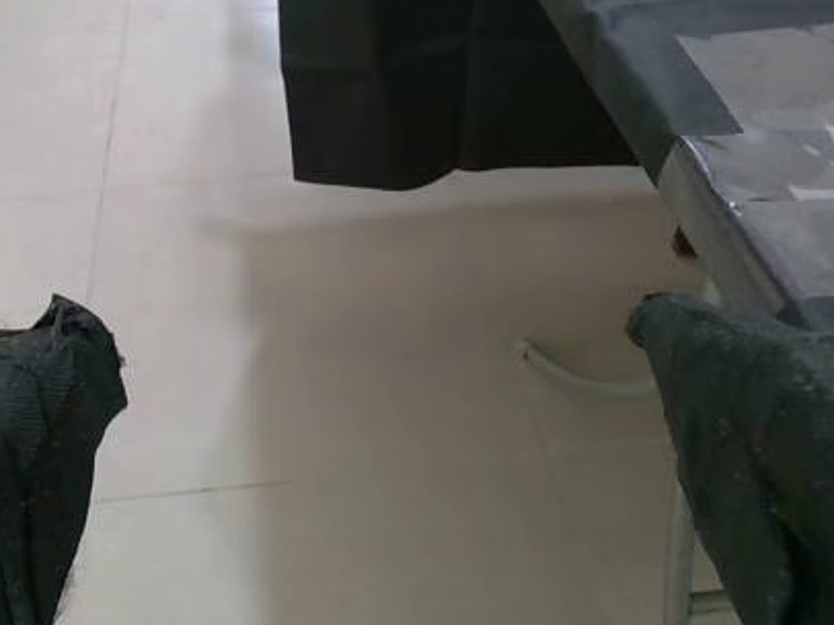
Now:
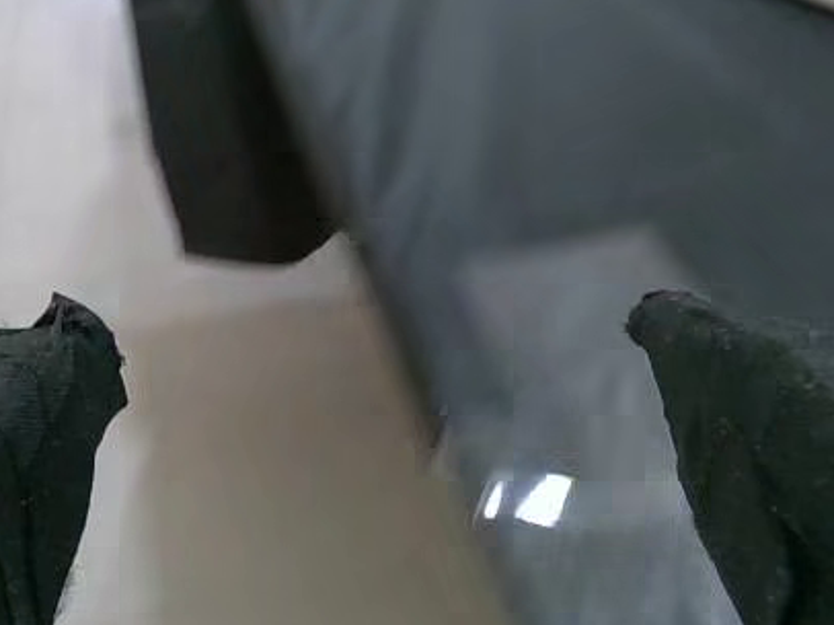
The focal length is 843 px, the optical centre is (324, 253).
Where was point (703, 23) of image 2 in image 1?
out of view
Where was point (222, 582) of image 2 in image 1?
[322, 458]
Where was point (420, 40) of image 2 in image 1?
out of view
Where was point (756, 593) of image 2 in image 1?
on the gripper
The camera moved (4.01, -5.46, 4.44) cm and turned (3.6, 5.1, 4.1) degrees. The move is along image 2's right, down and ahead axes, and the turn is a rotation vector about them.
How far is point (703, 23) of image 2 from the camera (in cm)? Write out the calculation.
Same point in image 1: out of view, so can't triangulate
Depth ≈ 31.5 cm
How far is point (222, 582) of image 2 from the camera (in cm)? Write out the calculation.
Same point in image 1: (322, 458)
Lens distortion: small
Without the rotation = (322, 458) rotated by (-3.6, -5.1, -4.1) degrees = (263, 518)
Shift in y = 518 - 582 = -64 px
Pixels from centre = 518 - 253 = 265 px
Depth = (focal length * move down - pixels from centre * move ahead) / shift = (843 * (-5.46) - 265 * 4.44) / (-64) = (-4602.78 - 1176.6) / (-64) = -5779.38 / (-64) = 90.3 cm
